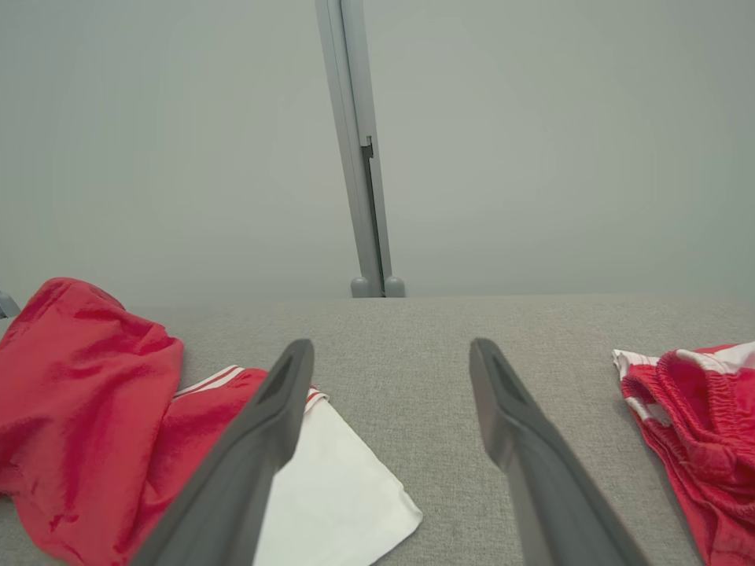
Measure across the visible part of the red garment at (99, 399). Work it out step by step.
Real span ~ 19.5 cm
Edge pixels: (31, 536), (140, 318)
Span in pixels = sqrt((140 - 31)**2 + (536 - 318)**2) = 244 px
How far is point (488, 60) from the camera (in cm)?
56.7
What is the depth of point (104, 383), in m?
0.28
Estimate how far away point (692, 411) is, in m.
0.23
